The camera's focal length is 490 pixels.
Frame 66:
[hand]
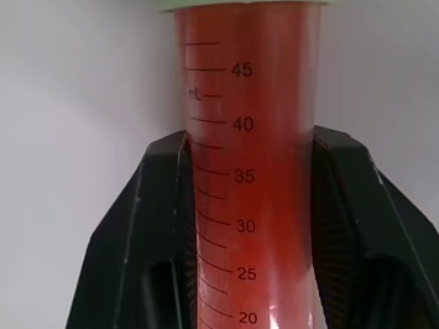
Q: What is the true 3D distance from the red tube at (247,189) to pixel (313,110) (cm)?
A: 1.9
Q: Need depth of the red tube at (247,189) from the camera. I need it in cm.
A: 8.8
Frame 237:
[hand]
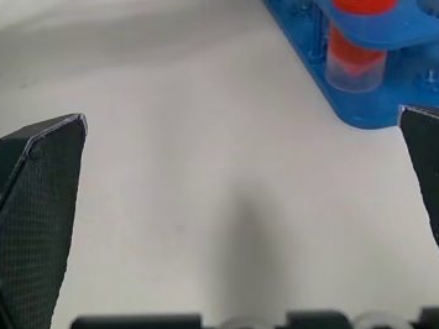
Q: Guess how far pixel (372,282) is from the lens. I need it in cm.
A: 16.0
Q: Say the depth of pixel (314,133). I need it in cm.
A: 21.3
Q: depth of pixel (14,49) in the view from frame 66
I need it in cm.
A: 10.5
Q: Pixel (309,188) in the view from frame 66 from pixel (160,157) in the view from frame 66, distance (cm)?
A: 2.9
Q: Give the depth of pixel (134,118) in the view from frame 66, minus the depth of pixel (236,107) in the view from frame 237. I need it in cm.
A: -11.9
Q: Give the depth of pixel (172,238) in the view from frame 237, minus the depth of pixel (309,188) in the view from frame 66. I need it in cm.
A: 8.7
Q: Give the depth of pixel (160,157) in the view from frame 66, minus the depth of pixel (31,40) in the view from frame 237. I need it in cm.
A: -19.8
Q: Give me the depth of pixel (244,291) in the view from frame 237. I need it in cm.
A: 16.3
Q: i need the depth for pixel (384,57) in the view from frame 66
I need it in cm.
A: 9.6
